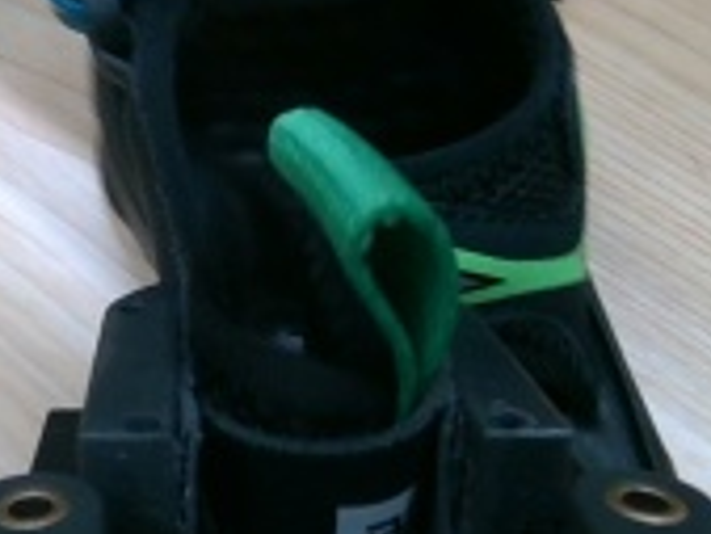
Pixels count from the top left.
Looking at this photo, what's the depth of the point at 334,485? (in m) No need to be exact.
Answer: 0.08
Tell me if the point at 452,414 is beyond 0.05 meters from the camera. Answer yes or no.
Answer: Yes.
hey which is further back, the point at 73,81 or the point at 174,523
Answer: point at 73,81
How far back from the lens is the point at 536,519? (in m) No need to be exact.
Answer: 0.08
distance from camera to the point at 435,506? (in m) No need to be exact.
Answer: 0.08
